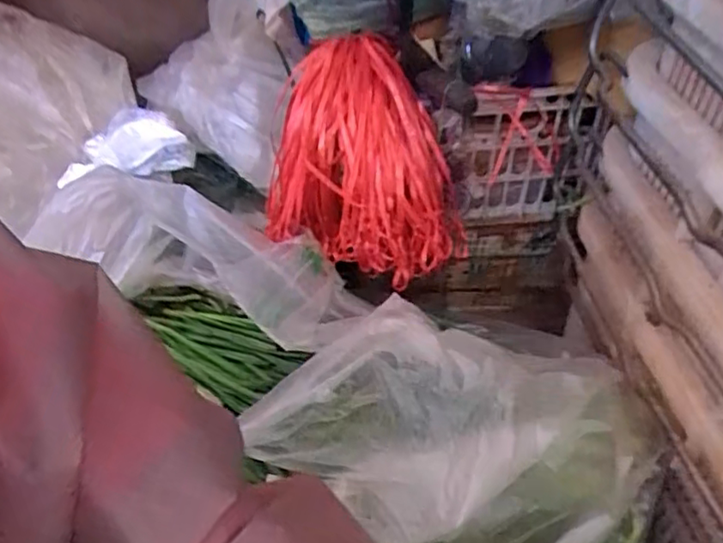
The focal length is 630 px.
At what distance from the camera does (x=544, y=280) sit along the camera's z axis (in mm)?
815

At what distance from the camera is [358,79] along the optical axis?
22.02 inches

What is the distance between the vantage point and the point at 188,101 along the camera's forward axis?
803 millimetres

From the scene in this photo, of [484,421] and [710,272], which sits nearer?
[484,421]

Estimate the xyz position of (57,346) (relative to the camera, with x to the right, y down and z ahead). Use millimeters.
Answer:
(-106, 26, 220)

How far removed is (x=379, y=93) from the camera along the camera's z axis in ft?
1.872

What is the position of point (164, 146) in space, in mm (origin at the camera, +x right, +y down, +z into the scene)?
(-239, -151, 761)

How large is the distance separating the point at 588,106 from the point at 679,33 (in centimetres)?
14.8

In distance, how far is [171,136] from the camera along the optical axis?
77.1 centimetres

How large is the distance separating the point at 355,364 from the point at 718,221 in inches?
11.39

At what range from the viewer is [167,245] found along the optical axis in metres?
0.693

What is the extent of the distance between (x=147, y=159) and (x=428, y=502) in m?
0.564

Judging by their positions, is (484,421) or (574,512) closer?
(484,421)

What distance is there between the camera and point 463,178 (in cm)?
68.2

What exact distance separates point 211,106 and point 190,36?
0.414 ft

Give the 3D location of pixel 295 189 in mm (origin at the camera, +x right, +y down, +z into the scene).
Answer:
(-67, -83, 637)

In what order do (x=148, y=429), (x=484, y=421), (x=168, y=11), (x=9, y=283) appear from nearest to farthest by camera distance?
1. (x=9, y=283)
2. (x=148, y=429)
3. (x=484, y=421)
4. (x=168, y=11)

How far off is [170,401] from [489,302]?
65.6 cm

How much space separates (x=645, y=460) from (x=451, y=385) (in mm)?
205

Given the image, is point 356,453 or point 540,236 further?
point 540,236

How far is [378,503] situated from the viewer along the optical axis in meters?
0.417

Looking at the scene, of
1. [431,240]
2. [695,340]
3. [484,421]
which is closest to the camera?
[484,421]

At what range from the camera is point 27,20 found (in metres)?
0.798
